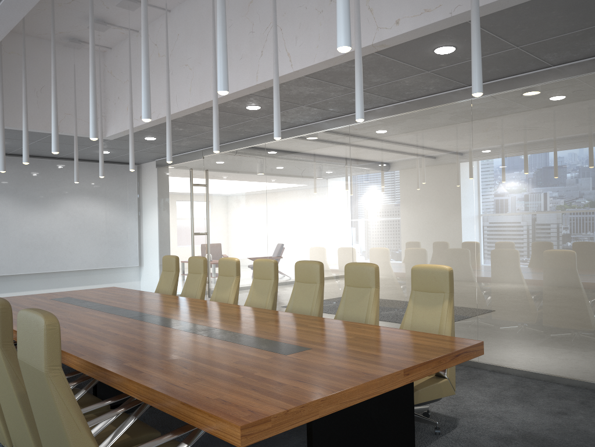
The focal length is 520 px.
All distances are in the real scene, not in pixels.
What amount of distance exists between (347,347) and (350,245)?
4137mm

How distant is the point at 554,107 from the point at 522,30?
1.46m

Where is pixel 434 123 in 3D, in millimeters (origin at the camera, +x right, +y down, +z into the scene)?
(1816, -1317, 6808)

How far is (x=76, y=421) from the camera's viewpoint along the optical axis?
2.40 metres

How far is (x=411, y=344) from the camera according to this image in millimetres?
3836

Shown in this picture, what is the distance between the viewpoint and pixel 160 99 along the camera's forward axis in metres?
7.72

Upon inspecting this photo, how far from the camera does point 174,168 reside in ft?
38.2

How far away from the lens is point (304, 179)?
8593mm

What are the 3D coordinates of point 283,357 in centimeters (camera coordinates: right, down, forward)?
(-10, 92, 356)

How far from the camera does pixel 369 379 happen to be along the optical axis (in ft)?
9.81

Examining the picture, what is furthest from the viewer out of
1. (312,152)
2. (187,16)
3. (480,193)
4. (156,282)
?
(156,282)

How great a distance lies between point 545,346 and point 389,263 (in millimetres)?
2294

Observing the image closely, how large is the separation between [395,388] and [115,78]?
7.64 metres

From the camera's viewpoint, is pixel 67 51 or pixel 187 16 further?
pixel 67 51

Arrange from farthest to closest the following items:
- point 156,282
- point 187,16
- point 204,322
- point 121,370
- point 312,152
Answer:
point 156,282, point 312,152, point 187,16, point 204,322, point 121,370

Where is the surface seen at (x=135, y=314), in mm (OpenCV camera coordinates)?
(-1772, 986, 5622)

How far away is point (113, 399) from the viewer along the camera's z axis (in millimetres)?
3273

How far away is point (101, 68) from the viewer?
9120mm

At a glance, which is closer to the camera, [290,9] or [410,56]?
[410,56]

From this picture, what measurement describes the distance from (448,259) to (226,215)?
4.93 metres

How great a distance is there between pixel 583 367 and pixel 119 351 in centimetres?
474

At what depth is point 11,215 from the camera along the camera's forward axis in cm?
1077

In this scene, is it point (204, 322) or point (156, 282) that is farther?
point (156, 282)
